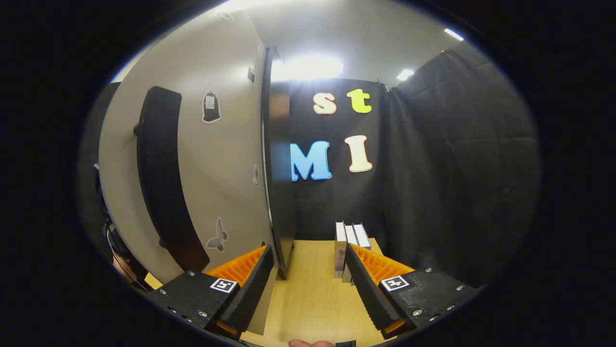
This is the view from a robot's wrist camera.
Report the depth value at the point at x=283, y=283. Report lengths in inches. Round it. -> 18 in
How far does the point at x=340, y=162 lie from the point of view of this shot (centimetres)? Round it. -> 103 cm
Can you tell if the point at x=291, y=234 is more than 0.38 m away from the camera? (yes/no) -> yes
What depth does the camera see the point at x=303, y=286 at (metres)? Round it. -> 0.44 m
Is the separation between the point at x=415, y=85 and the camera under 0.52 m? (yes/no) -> no
